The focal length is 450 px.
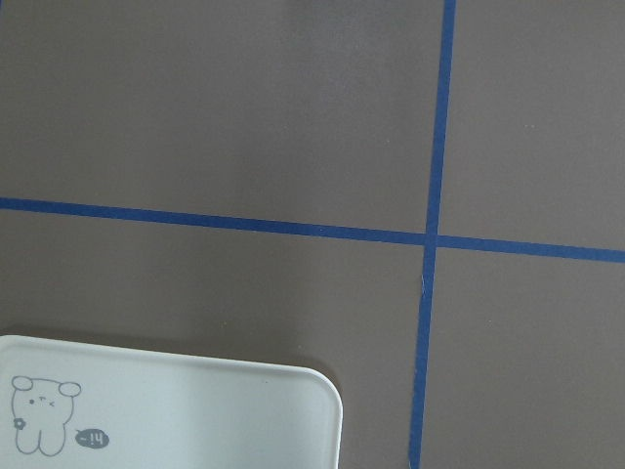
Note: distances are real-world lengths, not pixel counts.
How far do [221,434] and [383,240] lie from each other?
8.22 inches

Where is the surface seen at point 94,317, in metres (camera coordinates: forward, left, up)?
(0.382, 0.185, -0.071)

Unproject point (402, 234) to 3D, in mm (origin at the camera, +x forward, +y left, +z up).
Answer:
(379, -76, -2)

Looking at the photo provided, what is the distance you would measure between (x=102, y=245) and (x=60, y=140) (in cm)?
10.0

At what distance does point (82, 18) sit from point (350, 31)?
23.6 cm

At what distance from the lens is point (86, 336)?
381 millimetres

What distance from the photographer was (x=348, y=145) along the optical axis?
38.4 cm

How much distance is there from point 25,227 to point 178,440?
8.79 inches

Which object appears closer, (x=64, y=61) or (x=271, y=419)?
(x=271, y=419)

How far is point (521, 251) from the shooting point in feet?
1.231

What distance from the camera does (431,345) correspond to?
37.3cm

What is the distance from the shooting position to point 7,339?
374mm

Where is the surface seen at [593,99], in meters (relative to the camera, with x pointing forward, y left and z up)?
(0.380, -0.238, 0.113)

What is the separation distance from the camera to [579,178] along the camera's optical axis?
37.7cm

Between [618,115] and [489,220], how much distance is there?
0.141 meters

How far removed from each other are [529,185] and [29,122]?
0.433 m

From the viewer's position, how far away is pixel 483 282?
37.5 cm

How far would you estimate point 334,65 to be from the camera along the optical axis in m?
0.388

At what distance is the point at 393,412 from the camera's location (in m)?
0.371
